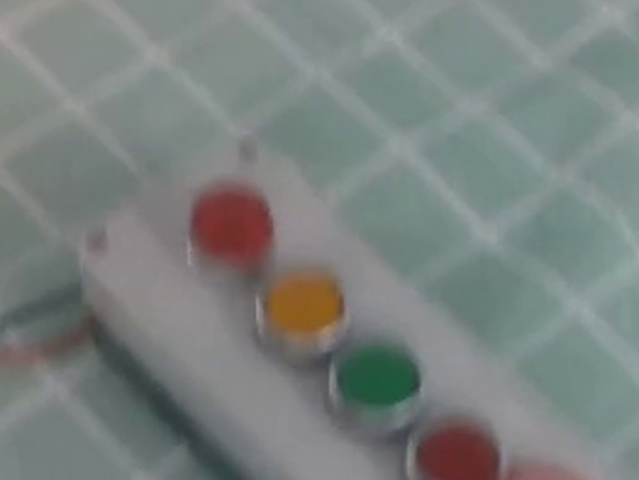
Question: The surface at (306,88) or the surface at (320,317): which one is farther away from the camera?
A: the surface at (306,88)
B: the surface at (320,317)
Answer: A

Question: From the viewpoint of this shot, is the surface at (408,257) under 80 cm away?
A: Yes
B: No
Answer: A

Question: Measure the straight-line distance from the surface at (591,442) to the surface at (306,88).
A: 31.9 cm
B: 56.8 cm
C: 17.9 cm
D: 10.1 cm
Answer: C

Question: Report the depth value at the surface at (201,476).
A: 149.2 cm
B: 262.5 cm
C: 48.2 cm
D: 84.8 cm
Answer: C

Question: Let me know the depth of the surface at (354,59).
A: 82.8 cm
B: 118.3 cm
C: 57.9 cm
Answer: C

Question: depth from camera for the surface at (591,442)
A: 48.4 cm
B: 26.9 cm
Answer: A

